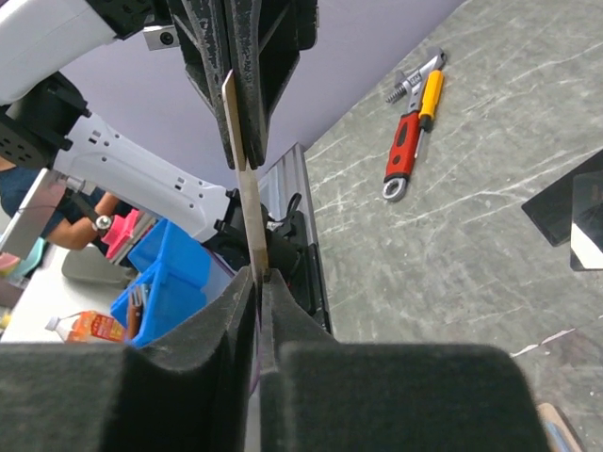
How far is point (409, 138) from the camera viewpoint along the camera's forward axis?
53.3 centimetres

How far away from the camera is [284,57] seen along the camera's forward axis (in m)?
0.17

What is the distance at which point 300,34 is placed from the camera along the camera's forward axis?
0.18 metres

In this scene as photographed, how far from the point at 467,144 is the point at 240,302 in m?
0.43

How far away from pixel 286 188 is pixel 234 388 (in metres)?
0.66

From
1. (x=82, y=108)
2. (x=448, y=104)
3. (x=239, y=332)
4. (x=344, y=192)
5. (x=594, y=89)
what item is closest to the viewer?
(x=239, y=332)

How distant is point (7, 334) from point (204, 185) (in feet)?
8.10

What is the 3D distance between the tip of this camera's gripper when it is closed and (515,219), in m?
0.32

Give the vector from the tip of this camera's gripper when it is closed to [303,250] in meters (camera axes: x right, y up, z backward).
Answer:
(0.018, -0.017, -0.450)

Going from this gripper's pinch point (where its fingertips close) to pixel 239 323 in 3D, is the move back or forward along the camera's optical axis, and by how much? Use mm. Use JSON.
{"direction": "back", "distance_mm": 55}

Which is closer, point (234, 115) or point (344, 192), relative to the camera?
point (234, 115)

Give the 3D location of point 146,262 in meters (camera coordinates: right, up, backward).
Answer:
(-0.355, -0.083, -0.912)

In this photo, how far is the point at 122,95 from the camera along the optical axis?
699 mm

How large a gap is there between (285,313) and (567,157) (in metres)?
0.38

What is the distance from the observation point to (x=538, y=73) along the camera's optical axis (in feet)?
1.47

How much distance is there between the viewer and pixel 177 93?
70.8cm

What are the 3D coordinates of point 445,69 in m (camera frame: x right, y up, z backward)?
(0.198, 0.217, -0.576)

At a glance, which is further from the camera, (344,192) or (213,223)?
(344,192)

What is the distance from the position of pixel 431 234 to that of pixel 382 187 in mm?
123

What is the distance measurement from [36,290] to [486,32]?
2844 millimetres

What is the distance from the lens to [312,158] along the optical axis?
2.423 feet

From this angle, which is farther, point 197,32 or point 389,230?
point 389,230

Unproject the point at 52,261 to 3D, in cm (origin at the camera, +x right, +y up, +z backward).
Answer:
(-166.6, -23.7, -261.6)

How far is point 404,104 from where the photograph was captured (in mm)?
607

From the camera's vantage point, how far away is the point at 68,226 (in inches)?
60.14

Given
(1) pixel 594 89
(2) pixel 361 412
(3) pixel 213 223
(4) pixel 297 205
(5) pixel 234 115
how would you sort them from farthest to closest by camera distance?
(4) pixel 297 205
(3) pixel 213 223
(1) pixel 594 89
(5) pixel 234 115
(2) pixel 361 412

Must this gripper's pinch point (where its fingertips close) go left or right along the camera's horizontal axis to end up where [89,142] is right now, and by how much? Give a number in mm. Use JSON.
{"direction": "left", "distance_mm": 214}
